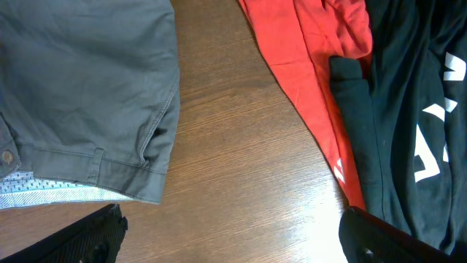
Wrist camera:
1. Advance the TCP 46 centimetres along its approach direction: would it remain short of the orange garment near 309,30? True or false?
False
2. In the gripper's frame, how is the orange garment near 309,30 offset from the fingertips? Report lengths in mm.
100 to the right; 63 up; 266 forward
